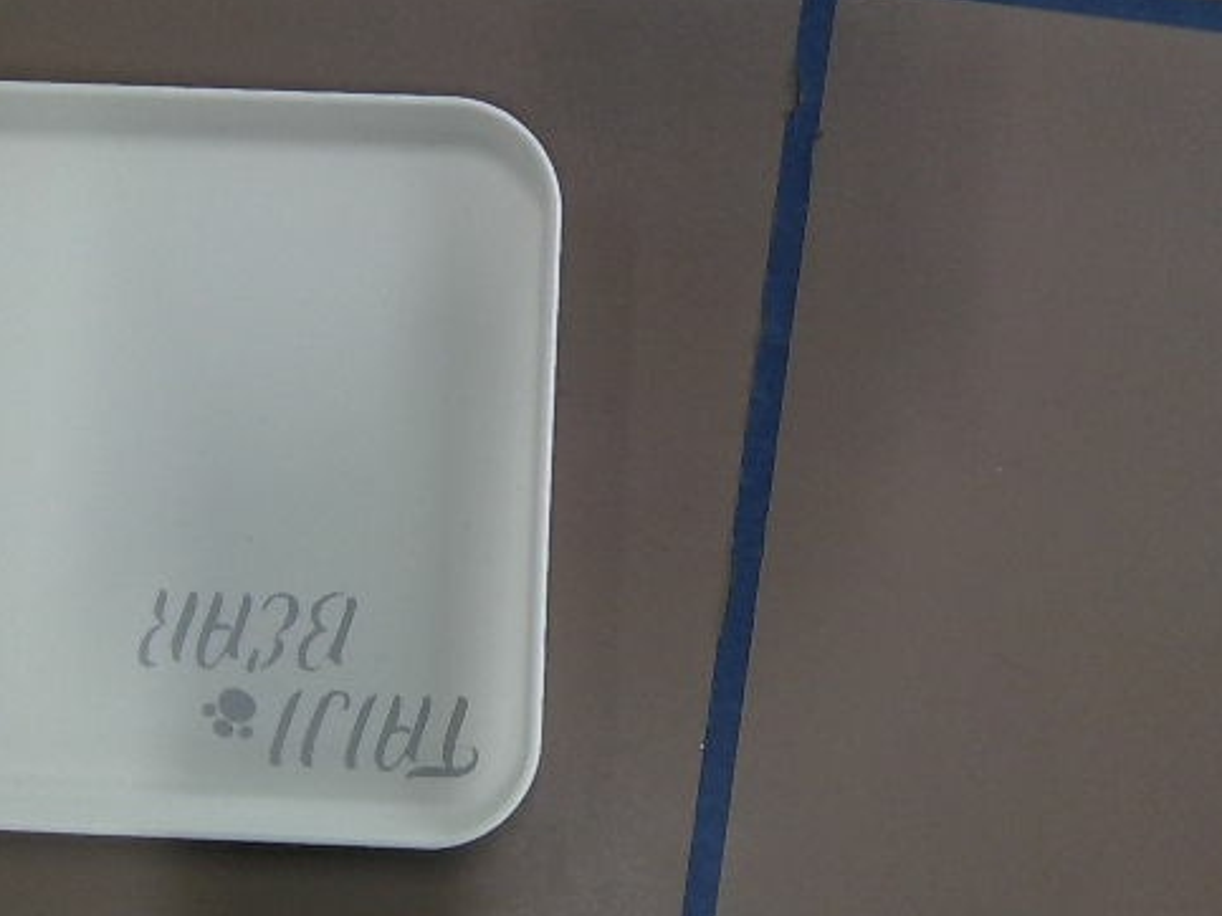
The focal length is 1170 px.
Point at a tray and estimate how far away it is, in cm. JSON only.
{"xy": [173, 375], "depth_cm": 35.8}
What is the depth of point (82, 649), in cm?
35.9
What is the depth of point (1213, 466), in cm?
35.8
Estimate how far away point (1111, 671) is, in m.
0.359
